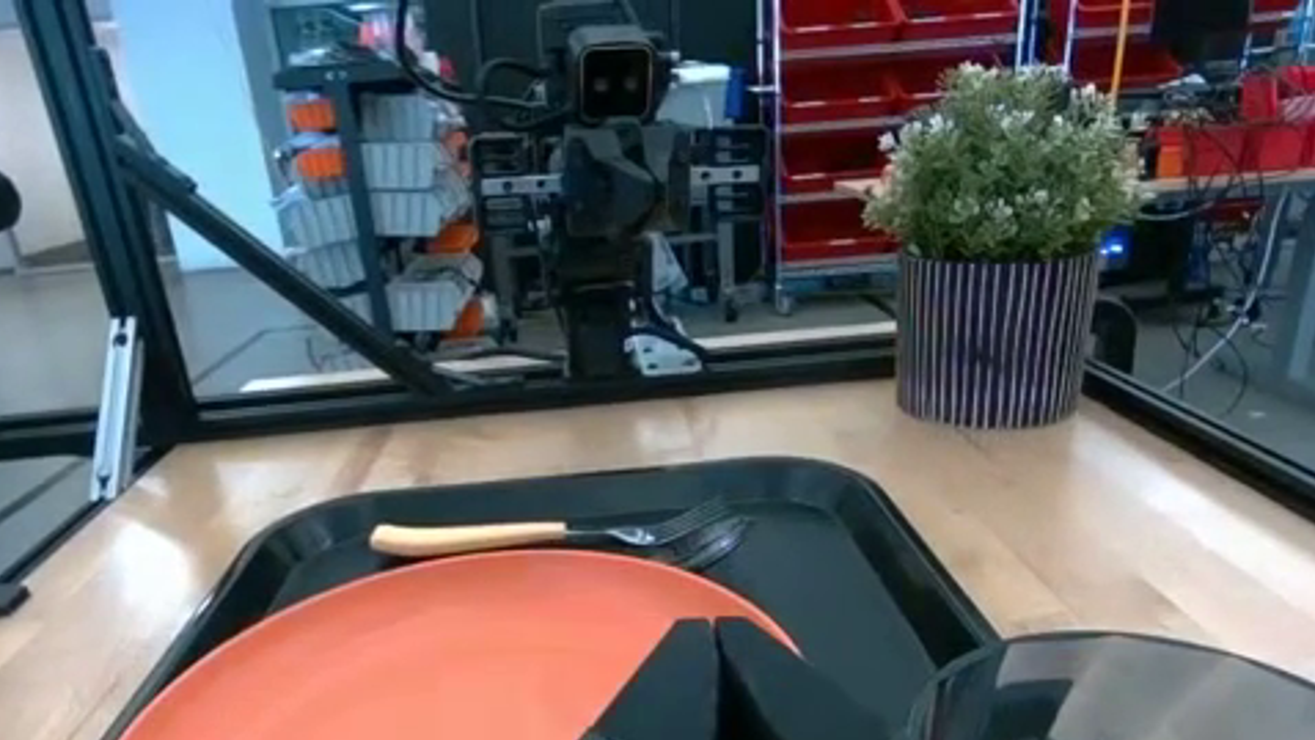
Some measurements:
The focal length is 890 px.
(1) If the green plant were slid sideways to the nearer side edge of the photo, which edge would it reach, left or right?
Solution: right
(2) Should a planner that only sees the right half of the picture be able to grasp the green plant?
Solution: yes
